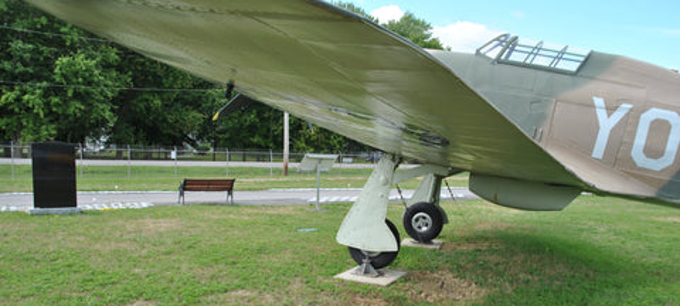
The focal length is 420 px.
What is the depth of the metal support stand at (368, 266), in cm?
525.4
